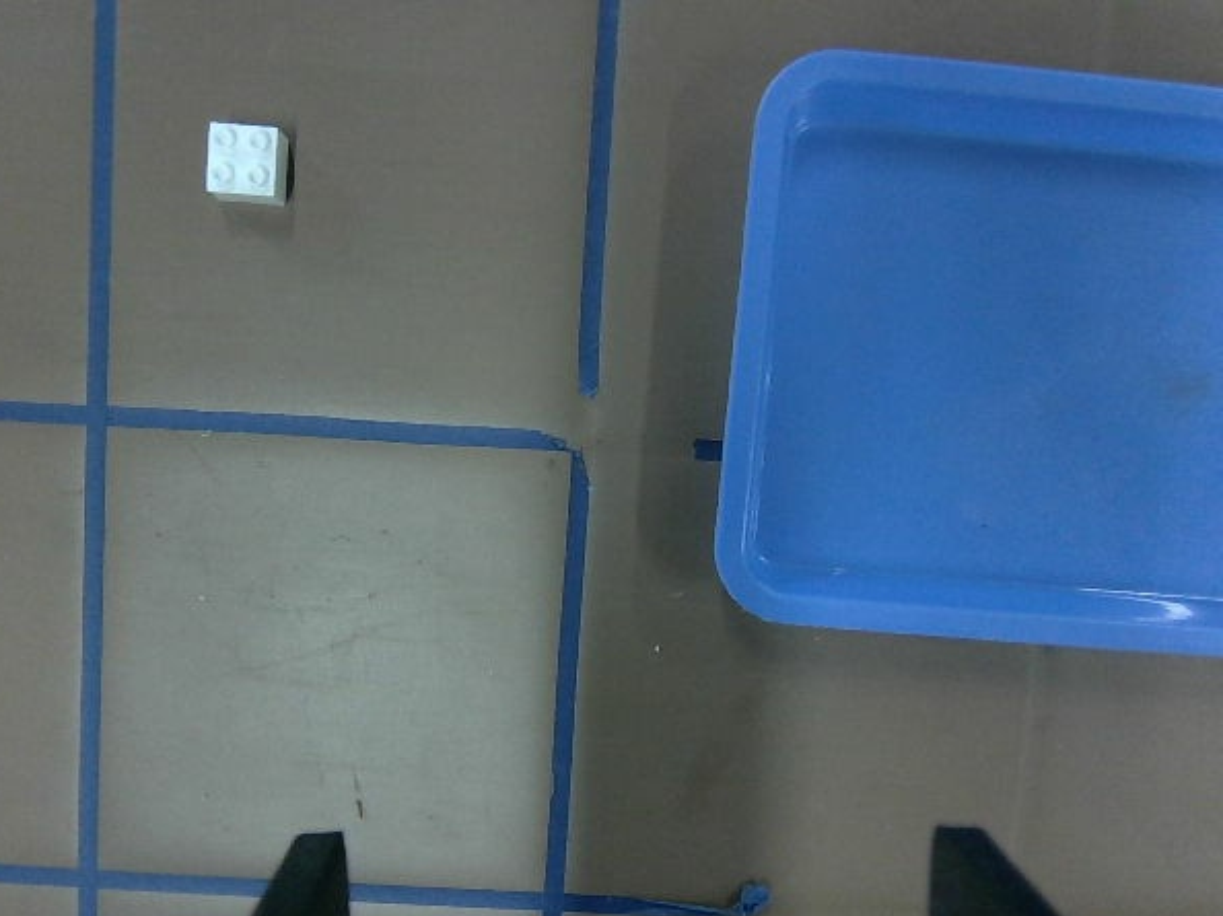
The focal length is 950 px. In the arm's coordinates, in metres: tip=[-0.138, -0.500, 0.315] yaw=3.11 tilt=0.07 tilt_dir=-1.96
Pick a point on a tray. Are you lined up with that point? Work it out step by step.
Tray: at (972, 431)
Going straight down, the gripper lands at: (583, 582)
Offset right in the image ≈ 0.194 m
Offset up in the image ≈ 0.073 m
Image right, in the arm's axes = (cos(yaw), sin(yaw)) = (cos(3.11), sin(3.11)) = (-1.000, 0.032)
Image up, in the arm's axes = (-sin(yaw), cos(yaw)) = (-0.032, -1.000)
Move = offset right * image right + offset up * image up = 0.194 * (-1.000, 0.032) + 0.073 * (-0.032, -1.000) = (-0.196, -0.067) m
Goal = tip + move = (-0.138, -0.500) + (-0.196, -0.067) = (-0.334, -0.567) m
Length of the move = sqrt((-0.196)^2 + (-0.067)^2) = 0.207 m
Lined up (within 0.02 m)? 0.207 >= 0.02, so no
